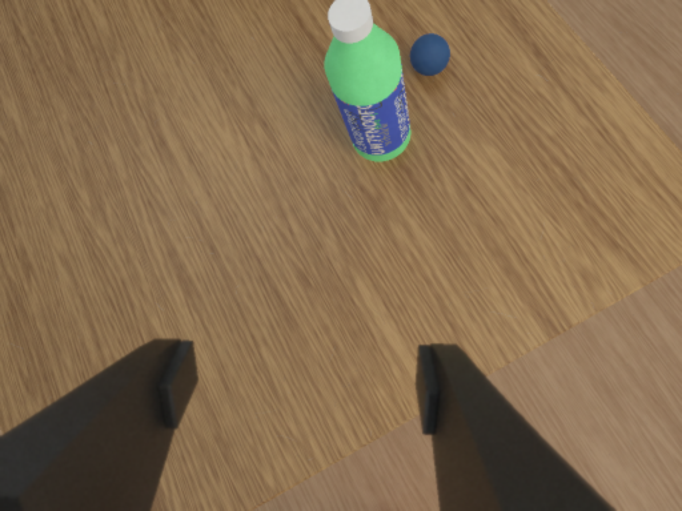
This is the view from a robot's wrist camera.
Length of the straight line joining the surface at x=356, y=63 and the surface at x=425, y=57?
15 centimetres.
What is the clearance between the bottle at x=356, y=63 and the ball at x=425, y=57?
4 centimetres.
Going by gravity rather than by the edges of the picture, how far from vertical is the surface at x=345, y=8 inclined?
90°.
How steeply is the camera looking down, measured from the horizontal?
71°.
